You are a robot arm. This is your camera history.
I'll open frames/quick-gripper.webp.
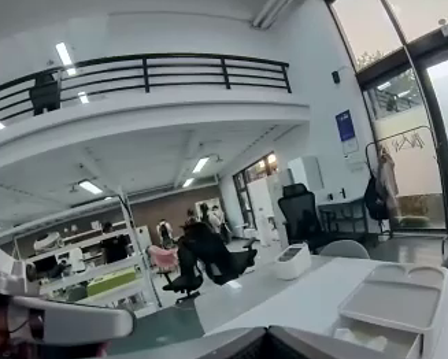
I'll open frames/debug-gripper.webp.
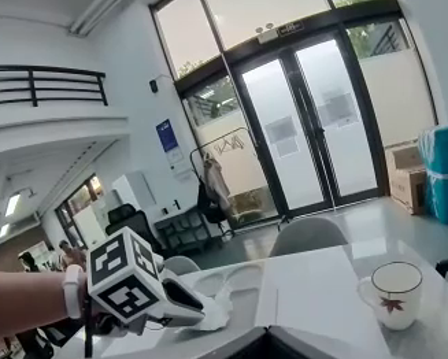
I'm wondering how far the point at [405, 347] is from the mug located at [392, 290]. 0.09 m.
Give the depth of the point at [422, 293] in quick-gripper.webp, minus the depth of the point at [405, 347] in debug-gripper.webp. 0.09 m.
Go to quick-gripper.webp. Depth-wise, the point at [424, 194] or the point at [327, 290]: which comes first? The point at [327, 290].
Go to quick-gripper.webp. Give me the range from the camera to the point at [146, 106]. 2.67 m.
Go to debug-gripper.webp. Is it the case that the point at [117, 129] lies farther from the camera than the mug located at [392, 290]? Yes.
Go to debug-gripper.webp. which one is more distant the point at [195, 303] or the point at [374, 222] The point at [374, 222].
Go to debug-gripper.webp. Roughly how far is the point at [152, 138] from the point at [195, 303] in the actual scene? 3.39 m.
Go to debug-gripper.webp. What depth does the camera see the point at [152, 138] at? 3.40 m.
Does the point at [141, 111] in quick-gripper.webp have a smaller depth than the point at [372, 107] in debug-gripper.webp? No.
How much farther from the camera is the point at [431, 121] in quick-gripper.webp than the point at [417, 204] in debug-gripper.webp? 0.25 m.
